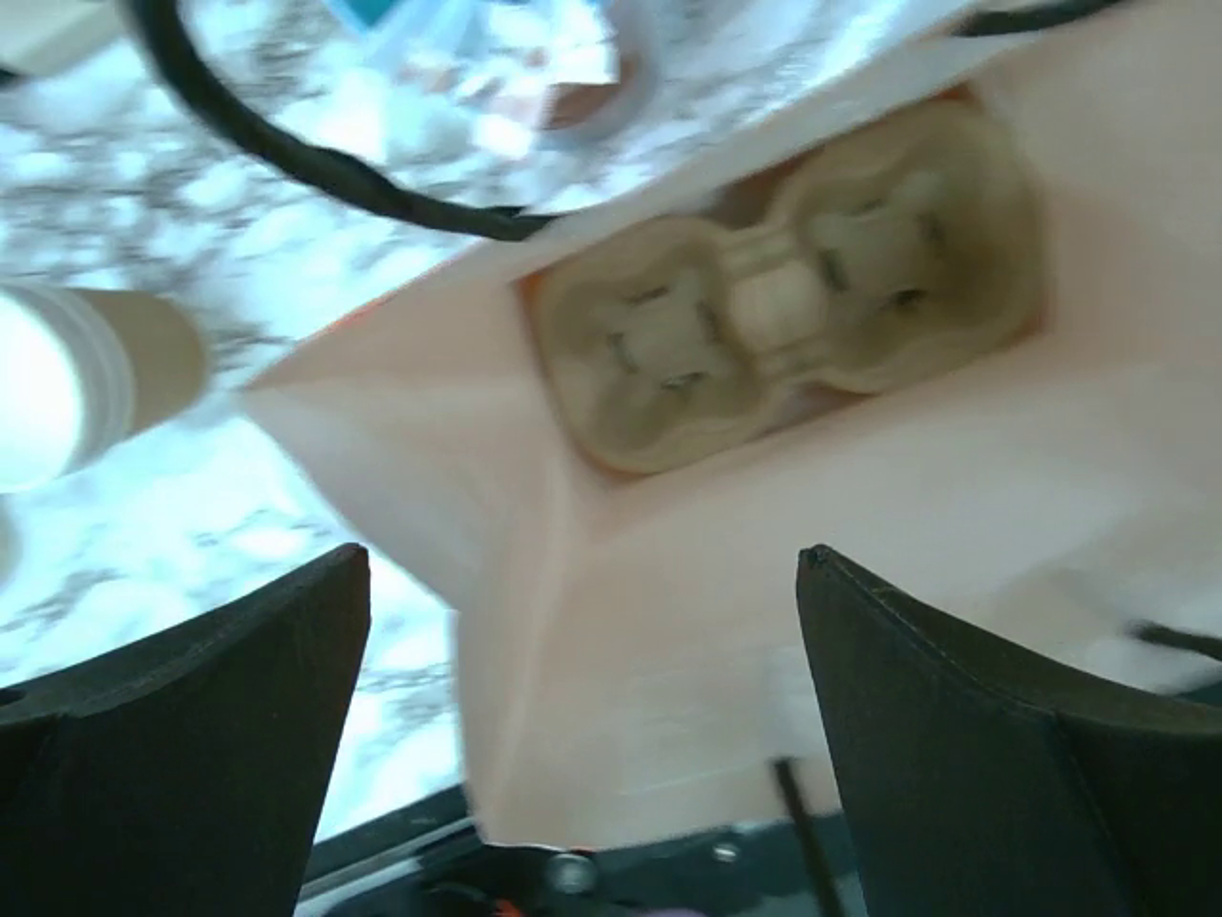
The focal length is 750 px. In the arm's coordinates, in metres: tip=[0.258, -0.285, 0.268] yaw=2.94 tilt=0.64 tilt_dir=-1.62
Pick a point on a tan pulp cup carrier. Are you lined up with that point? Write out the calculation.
Tan pulp cup carrier: pixel (888, 268)
Where the gripper would land if it went straight down: (656, 394)
Offset right in the picture: about 0.108 m
Offset up in the picture: about 0.061 m
Picture right, in the arm's axes = (cos(yaw), sin(yaw)) = (cos(2.94), sin(2.94)) = (-0.980, 0.200)
Picture up, in the arm's axes = (-sin(yaw), cos(yaw)) = (-0.200, -0.980)
Move = offset right * picture right + offset up * picture up = 0.108 * (-0.980, 0.200) + 0.061 * (-0.200, -0.980) = (-0.118, -0.038) m
New position = tip + move = (0.258, -0.285) + (-0.118, -0.038) = (0.140, -0.323) m
Distance to move = sqrt((-0.118)^2 + (-0.038)^2) = 0.124 m
Lined up (within 0.02 m)? 0.124 >= 0.02, so no
